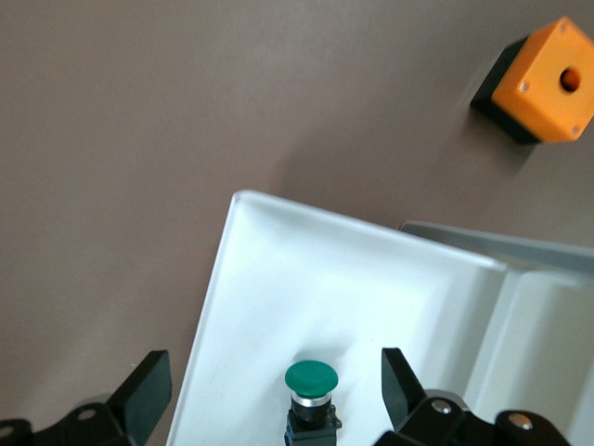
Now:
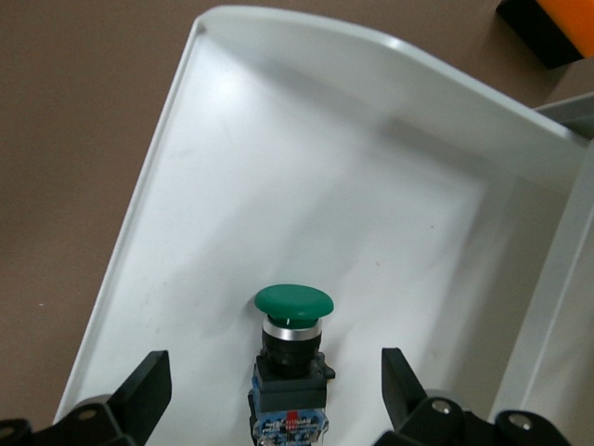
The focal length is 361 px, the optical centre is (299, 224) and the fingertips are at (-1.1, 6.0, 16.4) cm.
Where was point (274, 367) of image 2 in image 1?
[300, 422]
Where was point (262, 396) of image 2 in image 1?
[293, 442]
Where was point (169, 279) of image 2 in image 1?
[227, 363]
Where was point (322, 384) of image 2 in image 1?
[333, 432]
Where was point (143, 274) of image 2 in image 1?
[210, 361]
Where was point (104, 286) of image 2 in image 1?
[187, 371]
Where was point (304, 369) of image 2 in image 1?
[321, 422]
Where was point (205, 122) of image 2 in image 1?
[246, 262]
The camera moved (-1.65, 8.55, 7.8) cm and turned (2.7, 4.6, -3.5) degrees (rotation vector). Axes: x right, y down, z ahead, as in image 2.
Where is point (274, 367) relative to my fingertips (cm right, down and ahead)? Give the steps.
Match in image 1: (300, 422)
Lens distortion: small
Without the rotation = (300, 422) rotated by (-2.7, -4.6, 3.5) degrees = (258, 444)
Shift in y = 444 − 367 = 77 px
Pixels from centre = 444 − 224 = 220 px
Depth = (focal length × move down − pixels from centre × move ahead) ÷ shift = (361 × 8.55 − 220 × 7.8) ÷ 77 = (3086.55 − 1716) ÷ 77 = 1370.55 ÷ 77 = 17.8 cm
Right of the camera = (x − centre x) × depth ÷ focal length = (274 − 299) × 17.8 ÷ 361 = -1.2 cm
Down from the camera = (y − centre y) × depth ÷ focal length = (367 − 224) × 17.8 ÷ 361 = 7.1 cm
From the fingertips = (right, down, depth) − fingertips = (-1.2, 7.1, 17.8) − (-1.1, 6.0, 16.4) = (-0.1, 1.1, 1.4) cm
Between the fingers? maybe
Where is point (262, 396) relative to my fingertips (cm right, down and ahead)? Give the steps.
Match in image 1: (293, 442)
Lens distortion: small
Without the rotation = (293, 442) rotated by (-2.7, -4.6, 3.5) degrees = (249, 466)
Shift in y = 466 − 396 = 70 px
Pixels from centre = 466 − 224 = 242 px
Depth = (focal length × move down − pixels from centre × move ahead) ÷ shift = (361 × 8.55 − 242 × 7.8) ÷ 70 = (3086.55 − 1887.6) ÷ 70 = 1198.95 ÷ 70 = 17.1 cm
Right of the camera = (x − centre x) × depth ÷ focal length = (262 − 299) × 17.1 ÷ 361 = -1.8 cm
Down from the camera = (y − centre y) × depth ÷ focal length = (396 − 224) × 17.1 ÷ 361 = 8.1 cm
From the fingertips = (right, down, depth) − fingertips = (-1.8, 8.1, 17.1) − (-1.1, 6.0, 16.4) = (-0.7, 2.1, 0.7) cm
Between the fingers? no
